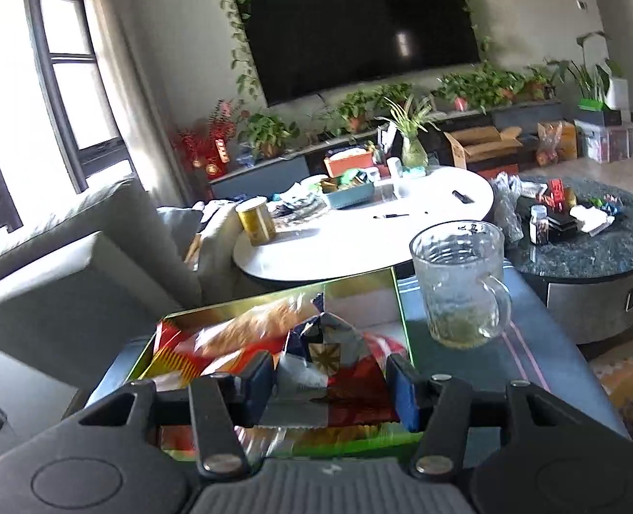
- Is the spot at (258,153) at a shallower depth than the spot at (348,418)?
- Nope
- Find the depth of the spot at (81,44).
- 1.69 meters
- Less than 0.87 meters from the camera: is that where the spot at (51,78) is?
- Nope
